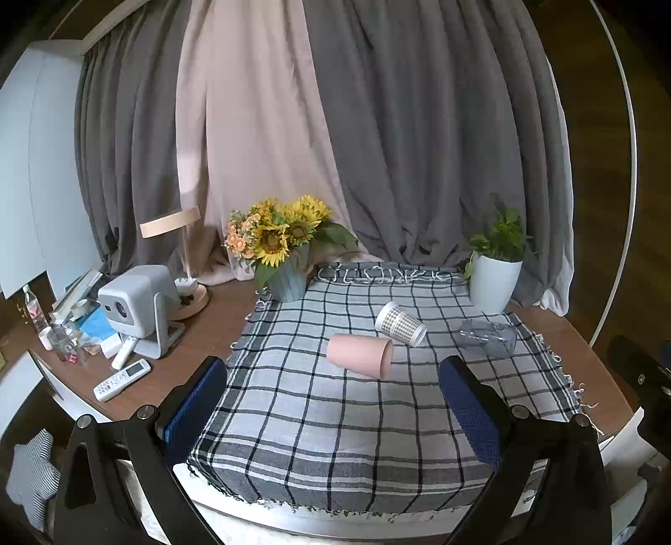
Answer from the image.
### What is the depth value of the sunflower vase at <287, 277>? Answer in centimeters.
65.5 centimeters

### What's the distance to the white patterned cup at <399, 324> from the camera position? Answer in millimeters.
501 millimeters

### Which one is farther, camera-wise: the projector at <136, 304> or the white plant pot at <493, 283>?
The white plant pot

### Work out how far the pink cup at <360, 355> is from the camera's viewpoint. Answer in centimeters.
42.1 centimeters

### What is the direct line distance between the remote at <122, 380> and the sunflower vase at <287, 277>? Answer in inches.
19.1 inches

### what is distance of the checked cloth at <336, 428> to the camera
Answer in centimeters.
34.8 centimeters

